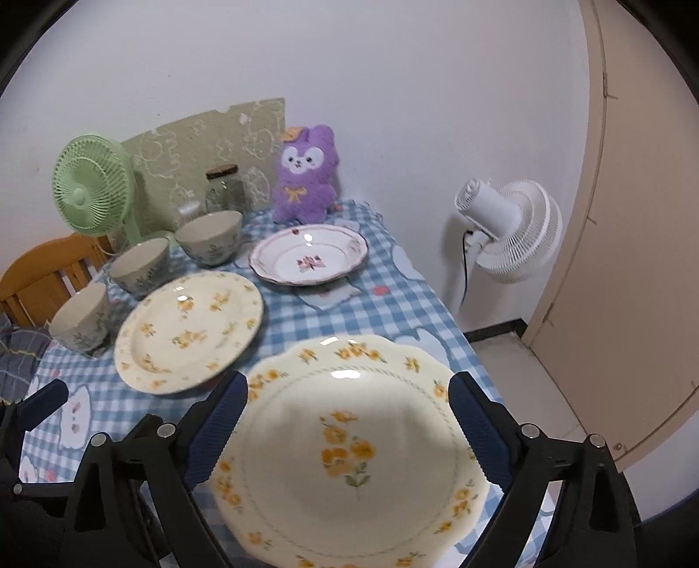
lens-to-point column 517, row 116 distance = 55.3 cm
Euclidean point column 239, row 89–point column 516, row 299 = 130.4 cm
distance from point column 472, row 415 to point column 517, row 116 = 90.2 cm
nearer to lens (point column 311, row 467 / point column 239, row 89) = point column 311, row 467
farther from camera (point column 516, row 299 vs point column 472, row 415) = point column 516, row 299
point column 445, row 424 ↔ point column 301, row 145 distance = 54.5 cm
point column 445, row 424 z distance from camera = 19.4 cm
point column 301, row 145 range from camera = 48.9 cm
